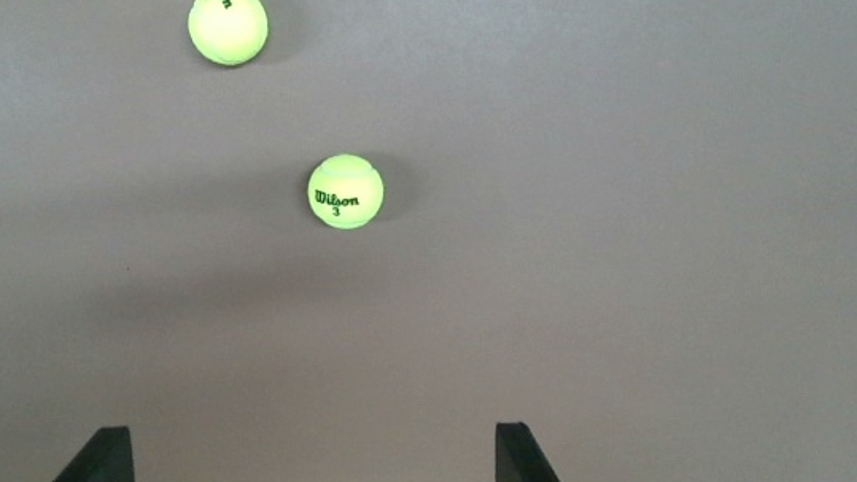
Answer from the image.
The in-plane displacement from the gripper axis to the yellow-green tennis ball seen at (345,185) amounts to 0.006 meters right and 0.038 meters up.
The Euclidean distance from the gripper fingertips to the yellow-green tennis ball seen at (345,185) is 0.387 meters.
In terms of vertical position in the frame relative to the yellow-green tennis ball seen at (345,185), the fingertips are further down.
